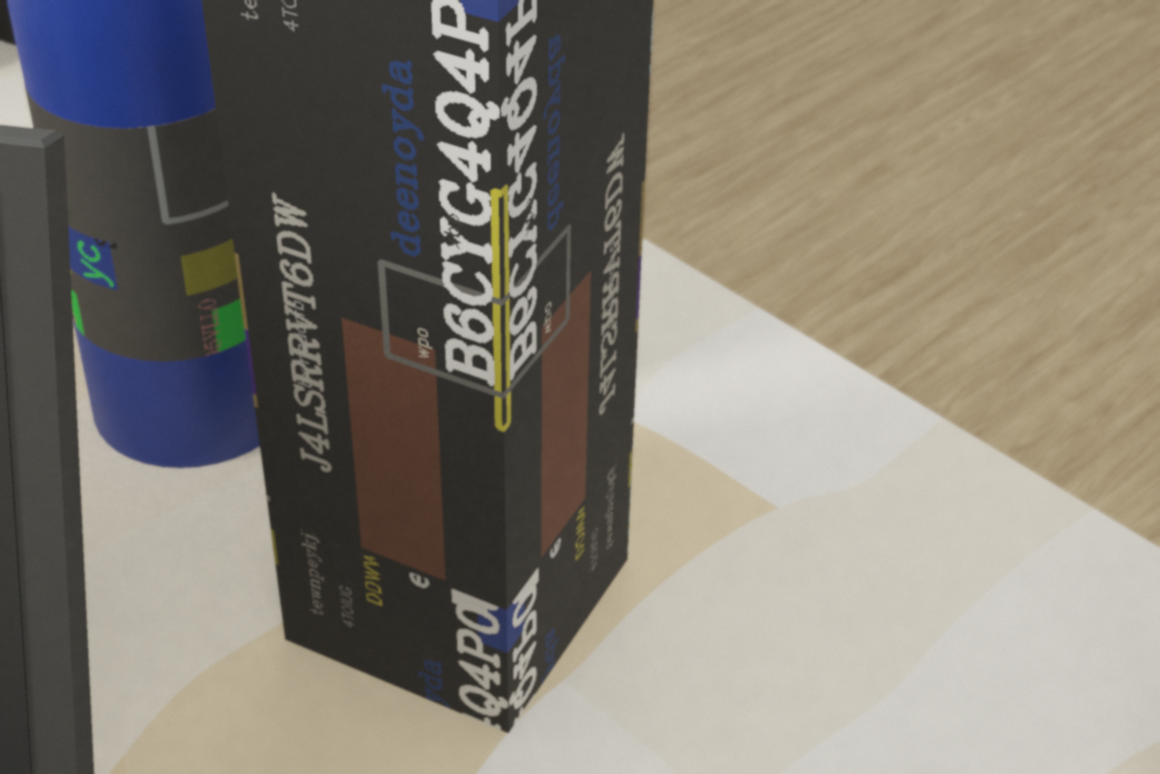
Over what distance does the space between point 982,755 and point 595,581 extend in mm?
107

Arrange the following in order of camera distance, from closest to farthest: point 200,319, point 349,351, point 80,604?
1. point 80,604
2. point 349,351
3. point 200,319

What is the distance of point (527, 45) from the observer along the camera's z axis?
13.72 inches

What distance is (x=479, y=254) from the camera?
370 mm

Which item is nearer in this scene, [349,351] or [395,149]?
[395,149]

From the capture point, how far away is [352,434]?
16.64 inches

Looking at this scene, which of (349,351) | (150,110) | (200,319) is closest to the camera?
(349,351)

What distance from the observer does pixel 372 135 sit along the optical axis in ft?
1.197

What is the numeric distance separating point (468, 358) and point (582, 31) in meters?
0.072

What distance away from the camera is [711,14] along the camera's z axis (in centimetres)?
239.8

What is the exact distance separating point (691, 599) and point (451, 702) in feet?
0.242

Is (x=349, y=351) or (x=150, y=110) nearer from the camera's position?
(x=349, y=351)

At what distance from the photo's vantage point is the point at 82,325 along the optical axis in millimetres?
515

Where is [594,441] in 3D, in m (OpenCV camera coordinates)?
(0.004, 0.013, 0.454)

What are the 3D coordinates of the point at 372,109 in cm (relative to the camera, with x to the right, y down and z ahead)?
(-4.0, -5.4, 36.1)

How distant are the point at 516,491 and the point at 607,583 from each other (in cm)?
9.2

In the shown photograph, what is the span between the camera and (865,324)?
6.292 ft

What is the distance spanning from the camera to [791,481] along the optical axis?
1.758ft

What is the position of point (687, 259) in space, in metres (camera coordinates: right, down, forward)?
(0.115, -0.136, 1.998)

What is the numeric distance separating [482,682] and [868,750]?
9.7cm

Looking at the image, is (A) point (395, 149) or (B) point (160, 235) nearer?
(A) point (395, 149)

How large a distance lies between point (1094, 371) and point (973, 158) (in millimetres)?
385

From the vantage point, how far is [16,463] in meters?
0.329
